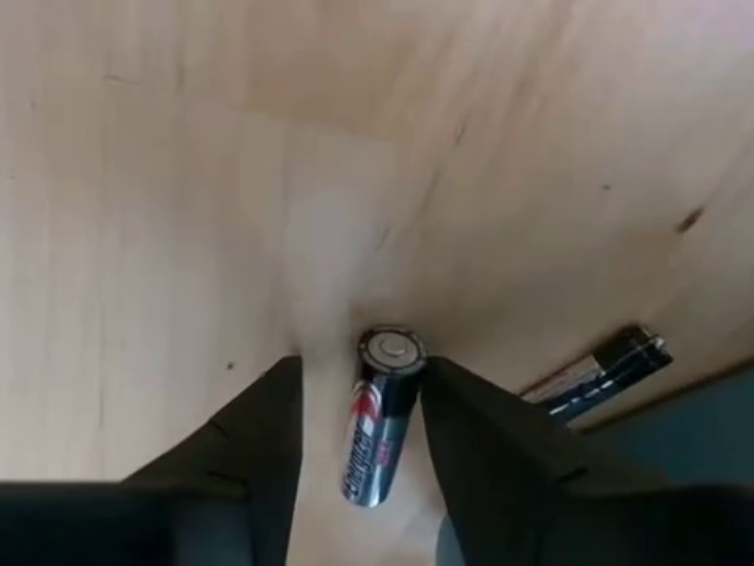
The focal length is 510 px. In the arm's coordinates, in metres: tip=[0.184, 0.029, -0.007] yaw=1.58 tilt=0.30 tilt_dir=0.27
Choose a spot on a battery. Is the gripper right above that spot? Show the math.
Battery: pixel (380, 417)
Spot straight below the gripper: (368, 373)
Offset right in the picture ≈ 0.002 m
Offset up in the picture ≈ -0.007 m
Picture right, in the arm's axes = (cos(yaw), sin(yaw)) = (cos(1.58), sin(1.58)) = (-0.009, 1.000)
Picture up, in the arm's axes = (-sin(yaw), cos(yaw)) = (-1.000, -0.009)
Move = offset right · picture right + offset up · picture up = 0.002 · (-0.009, 1.000) + (-0.007) · (-1.000, -0.009) = (0.007, 0.002) m
Goal = tip + move = (0.184, 0.029) + (0.007, 0.002) = (0.191, 0.031) m
Distance to move = √(0.007² + 0.002²) = 0.007 m
Lined up (within 0.02 m)? 0.007 < 0.02, so yes
